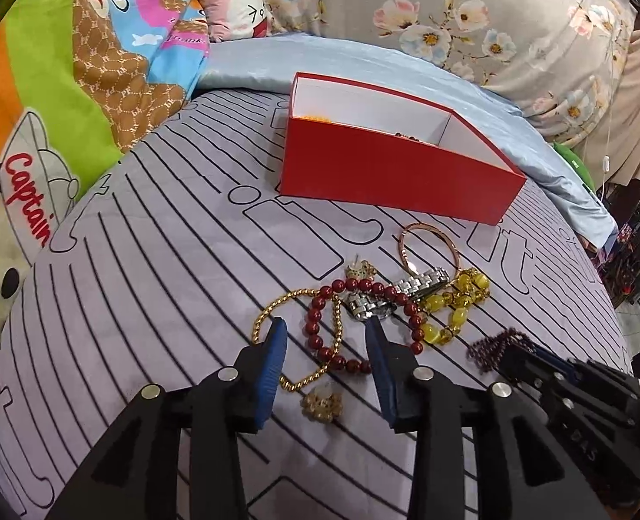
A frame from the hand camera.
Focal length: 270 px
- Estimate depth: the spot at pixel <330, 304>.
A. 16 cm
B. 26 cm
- A. 16 cm
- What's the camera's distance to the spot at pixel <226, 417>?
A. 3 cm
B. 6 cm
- B. 6 cm
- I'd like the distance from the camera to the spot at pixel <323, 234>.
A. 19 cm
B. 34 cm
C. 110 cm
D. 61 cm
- A. 19 cm
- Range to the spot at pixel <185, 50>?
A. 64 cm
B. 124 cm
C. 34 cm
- C. 34 cm
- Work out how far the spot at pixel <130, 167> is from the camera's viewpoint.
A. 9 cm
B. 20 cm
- B. 20 cm
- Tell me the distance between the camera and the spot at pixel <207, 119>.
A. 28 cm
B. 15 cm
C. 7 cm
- A. 28 cm
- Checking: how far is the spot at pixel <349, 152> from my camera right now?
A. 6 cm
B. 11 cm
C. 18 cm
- C. 18 cm
